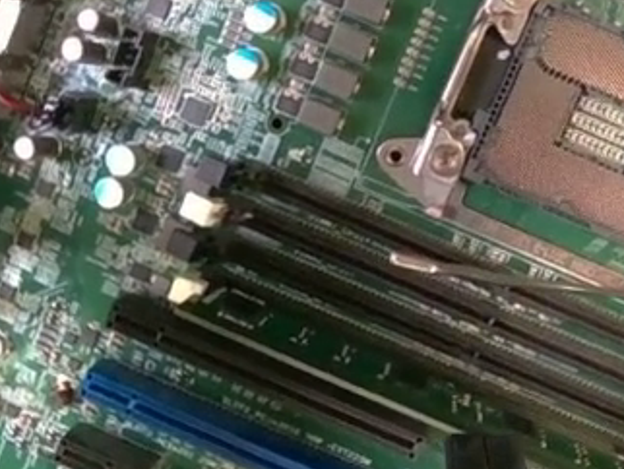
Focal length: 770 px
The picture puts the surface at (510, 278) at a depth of 0.201 metres.
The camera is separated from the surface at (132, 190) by 0.215 metres.
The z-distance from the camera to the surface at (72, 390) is 0.230 metres.
